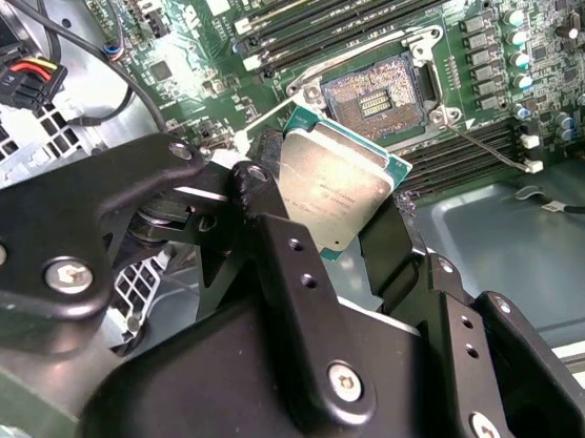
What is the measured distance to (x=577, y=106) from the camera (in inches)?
10.56

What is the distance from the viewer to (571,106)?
26.8 centimetres

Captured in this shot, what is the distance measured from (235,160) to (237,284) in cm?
4.5

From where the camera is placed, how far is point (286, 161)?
0.143 m

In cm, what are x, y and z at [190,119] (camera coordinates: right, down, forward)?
(-7.0, -6.9, 28.5)

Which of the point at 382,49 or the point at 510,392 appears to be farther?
the point at 382,49

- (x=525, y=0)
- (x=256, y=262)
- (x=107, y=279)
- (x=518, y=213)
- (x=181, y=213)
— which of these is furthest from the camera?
(x=518, y=213)

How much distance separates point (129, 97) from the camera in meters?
0.282

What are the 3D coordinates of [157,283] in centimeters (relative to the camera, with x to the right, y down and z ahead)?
(-10.9, 5.1, 33.9)

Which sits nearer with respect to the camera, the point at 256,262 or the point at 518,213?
the point at 256,262

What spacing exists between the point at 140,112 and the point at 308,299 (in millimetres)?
260

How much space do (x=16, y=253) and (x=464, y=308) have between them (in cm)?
9.1

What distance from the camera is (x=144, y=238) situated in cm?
10.9

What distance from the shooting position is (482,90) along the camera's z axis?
0.849 feet

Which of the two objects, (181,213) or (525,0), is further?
(525,0)

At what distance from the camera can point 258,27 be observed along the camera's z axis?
0.246 m

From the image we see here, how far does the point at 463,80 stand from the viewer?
0.858 feet

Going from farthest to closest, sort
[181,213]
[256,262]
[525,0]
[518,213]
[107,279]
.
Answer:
[518,213]
[525,0]
[181,213]
[256,262]
[107,279]

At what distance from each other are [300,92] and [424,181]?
11.3 centimetres

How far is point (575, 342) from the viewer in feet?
0.610

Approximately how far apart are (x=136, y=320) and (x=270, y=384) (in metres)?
0.262

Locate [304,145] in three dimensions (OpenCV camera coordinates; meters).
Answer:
(0.004, -0.025, 0.141)

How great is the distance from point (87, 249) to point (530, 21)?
0.908ft
